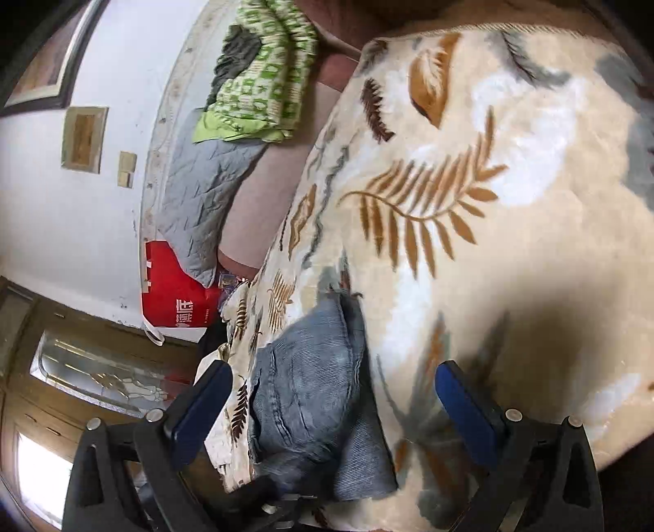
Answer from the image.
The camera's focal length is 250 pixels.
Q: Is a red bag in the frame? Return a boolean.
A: true
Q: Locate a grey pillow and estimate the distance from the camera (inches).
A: (196, 188), 25.0 inches
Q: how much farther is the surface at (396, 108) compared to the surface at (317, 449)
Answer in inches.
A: Roughly 3.2 inches.
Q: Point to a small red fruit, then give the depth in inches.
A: I don't see the small red fruit anywhere in the frame.
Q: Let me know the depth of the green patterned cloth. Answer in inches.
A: 15.4 inches or so.
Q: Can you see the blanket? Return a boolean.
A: true
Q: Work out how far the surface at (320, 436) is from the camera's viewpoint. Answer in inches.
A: The camera is 6.9 inches from the surface at (320, 436).
